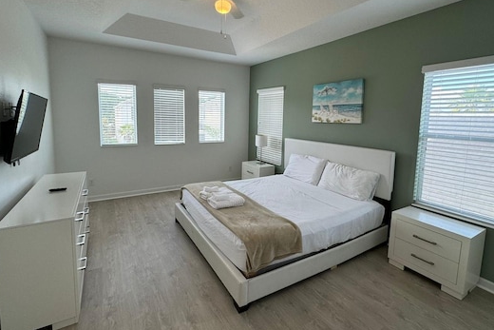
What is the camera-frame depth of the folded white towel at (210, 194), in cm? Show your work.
Edges: (198, 194), (223, 193)
Actual span parallel to the image plane ≈ 30.4 cm
Span in the image = √((223 − 198)² + (194 − 193)²) = 25 px
Focal length ≈ 240 px
Distance from the camera = focal length × actual span ÷ span in the image = 240 × 30.4 ÷ 25 = 291.8 cm
